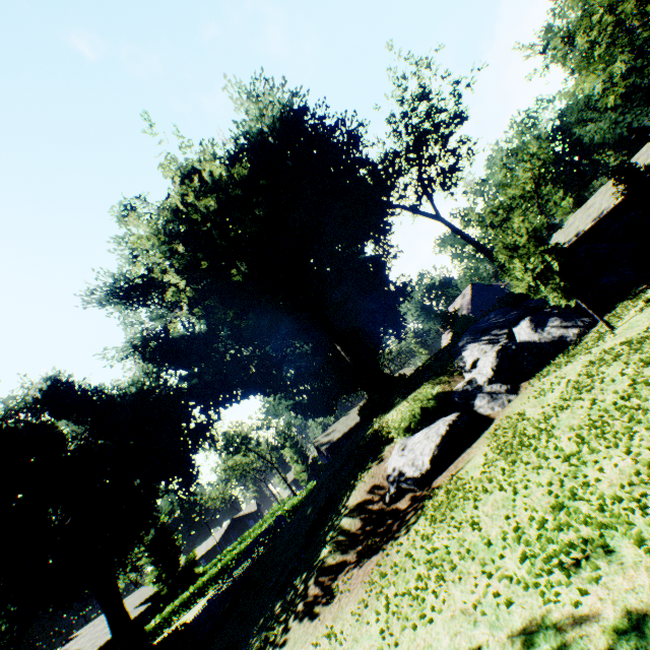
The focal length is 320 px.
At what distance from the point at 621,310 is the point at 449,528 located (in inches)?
426

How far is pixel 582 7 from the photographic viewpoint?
181 feet

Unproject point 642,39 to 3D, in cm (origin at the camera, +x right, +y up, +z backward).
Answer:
(5103, 4596, -5225)

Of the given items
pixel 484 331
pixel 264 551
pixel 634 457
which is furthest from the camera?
pixel 264 551

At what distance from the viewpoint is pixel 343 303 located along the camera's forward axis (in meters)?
34.4

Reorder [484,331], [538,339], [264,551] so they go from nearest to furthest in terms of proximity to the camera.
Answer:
[538,339] → [484,331] → [264,551]

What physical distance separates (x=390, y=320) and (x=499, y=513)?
44.1m

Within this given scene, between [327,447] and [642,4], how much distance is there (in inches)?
2365

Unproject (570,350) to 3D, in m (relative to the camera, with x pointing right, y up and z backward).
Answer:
(9.28, -0.98, -12.30)

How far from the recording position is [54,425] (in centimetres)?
2903

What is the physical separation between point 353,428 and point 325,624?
4509 cm

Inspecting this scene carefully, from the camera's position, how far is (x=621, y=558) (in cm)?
359

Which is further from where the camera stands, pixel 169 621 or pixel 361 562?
pixel 169 621

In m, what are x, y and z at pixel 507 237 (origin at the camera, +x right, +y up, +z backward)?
(6.67, 3.22, -11.90)

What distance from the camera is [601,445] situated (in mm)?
5727

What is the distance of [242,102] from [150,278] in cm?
1698

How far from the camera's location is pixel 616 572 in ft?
11.4

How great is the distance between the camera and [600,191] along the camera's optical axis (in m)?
36.9

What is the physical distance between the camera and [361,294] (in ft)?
137

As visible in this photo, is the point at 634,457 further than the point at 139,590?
No

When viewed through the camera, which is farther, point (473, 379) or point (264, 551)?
point (264, 551)

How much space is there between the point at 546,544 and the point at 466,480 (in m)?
4.36

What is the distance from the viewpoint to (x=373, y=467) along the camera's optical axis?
14.2 metres
